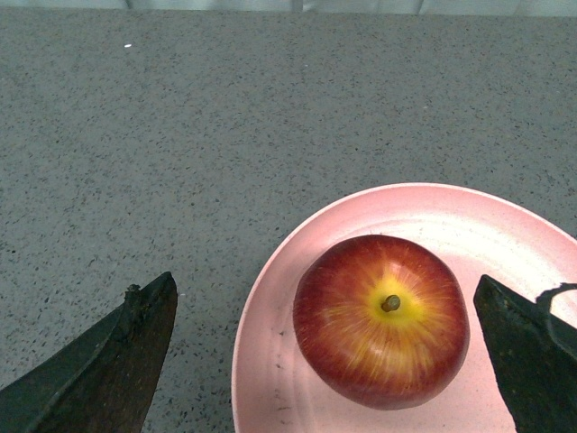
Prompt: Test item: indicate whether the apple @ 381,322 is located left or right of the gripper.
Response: Right.

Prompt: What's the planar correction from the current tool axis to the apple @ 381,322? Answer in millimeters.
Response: Right by 27 millimetres and down by 37 millimetres.

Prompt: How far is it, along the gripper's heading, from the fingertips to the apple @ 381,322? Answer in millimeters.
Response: About 23 millimetres.

